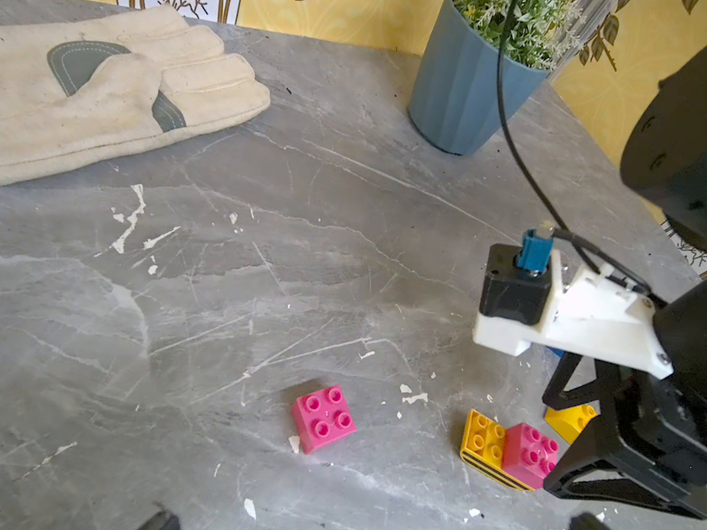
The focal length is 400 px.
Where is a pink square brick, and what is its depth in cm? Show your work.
Pixel: (319, 411)
Endpoints: (297, 428), (348, 408)
Span in the image = sqrt((348 - 297)**2 + (428 - 408)**2) = 55 px
Physical span ~ 3.5 cm
Distance = focal length * physical span / span in the image = 400 * 3.5 / 55 = 25.5 cm
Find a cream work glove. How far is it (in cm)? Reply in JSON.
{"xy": [32, 102], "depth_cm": 28.2}
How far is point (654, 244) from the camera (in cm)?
60.4
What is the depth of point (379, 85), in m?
0.50
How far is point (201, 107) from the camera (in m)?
0.34
